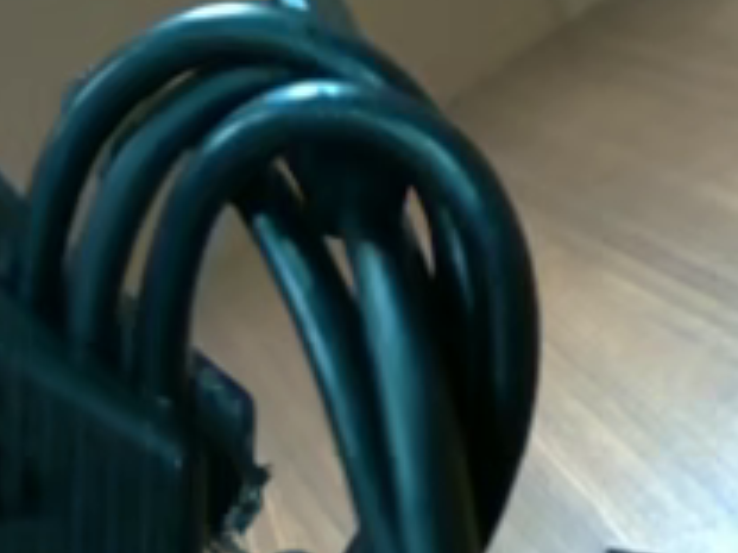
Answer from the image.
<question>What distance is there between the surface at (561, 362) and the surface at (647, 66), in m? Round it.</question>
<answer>0.30 m</answer>
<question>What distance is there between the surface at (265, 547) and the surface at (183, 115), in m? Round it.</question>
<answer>0.55 m</answer>
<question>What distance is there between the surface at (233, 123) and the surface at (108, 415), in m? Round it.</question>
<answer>0.03 m</answer>
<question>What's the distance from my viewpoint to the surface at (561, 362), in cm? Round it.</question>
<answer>62 cm</answer>
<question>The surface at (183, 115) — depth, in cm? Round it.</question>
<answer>11 cm</answer>
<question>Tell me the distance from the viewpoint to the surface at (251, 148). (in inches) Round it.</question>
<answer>4 in</answer>
